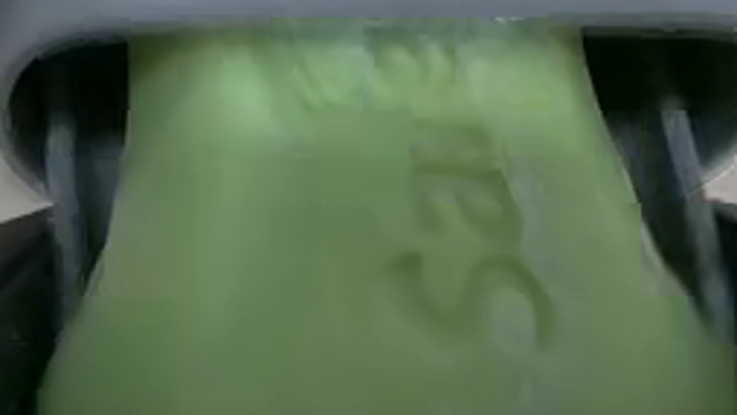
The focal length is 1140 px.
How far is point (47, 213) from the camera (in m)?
0.094
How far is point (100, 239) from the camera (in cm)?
8.6
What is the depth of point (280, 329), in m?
0.069
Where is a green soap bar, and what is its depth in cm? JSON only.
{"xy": [390, 404], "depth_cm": 6.9}
